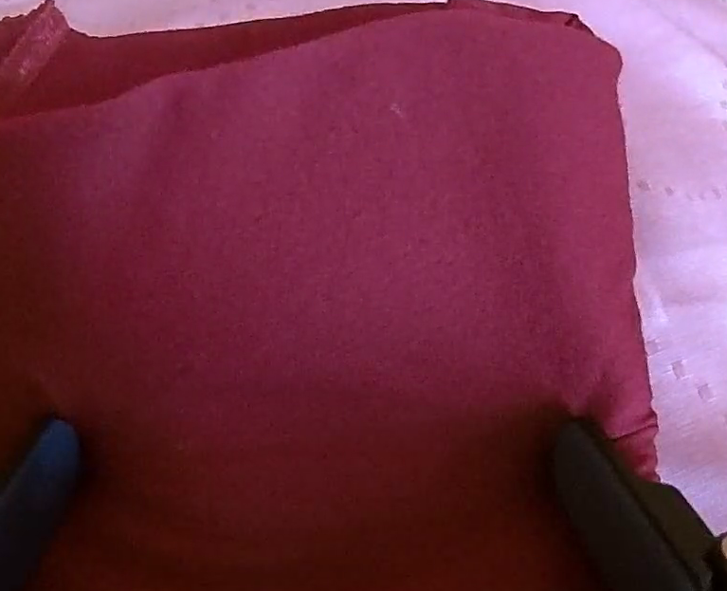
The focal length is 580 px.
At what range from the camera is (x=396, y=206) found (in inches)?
4.67

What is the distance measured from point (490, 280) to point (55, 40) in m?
0.149

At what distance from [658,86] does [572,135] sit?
105 mm

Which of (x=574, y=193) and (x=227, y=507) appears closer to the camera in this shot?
(x=227, y=507)

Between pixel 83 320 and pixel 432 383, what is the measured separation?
0.070m

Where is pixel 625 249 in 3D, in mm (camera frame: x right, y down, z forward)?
(60, -10, 124)

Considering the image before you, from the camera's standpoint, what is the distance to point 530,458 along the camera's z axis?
0.361 ft

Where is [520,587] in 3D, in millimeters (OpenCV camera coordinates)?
(29, 52, 94)

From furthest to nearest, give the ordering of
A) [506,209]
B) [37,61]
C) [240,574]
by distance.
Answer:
[37,61], [506,209], [240,574]

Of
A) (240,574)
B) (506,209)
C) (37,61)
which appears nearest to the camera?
(240,574)

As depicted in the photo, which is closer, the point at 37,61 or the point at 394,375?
the point at 394,375

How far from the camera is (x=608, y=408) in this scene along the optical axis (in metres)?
0.114

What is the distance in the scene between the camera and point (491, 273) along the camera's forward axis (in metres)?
0.117

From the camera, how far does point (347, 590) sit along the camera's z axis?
0.094 m

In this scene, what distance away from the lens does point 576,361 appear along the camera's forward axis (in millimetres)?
115

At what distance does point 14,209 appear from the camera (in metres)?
0.111

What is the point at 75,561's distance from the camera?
0.298 ft

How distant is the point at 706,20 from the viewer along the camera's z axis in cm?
24.0

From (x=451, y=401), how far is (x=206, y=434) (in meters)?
0.047

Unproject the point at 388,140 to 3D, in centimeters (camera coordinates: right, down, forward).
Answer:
(0.6, -3.3, 12.3)

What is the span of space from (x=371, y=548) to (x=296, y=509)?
1.5cm

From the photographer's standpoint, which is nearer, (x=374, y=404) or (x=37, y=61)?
(x=374, y=404)

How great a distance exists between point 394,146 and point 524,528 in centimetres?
8.2
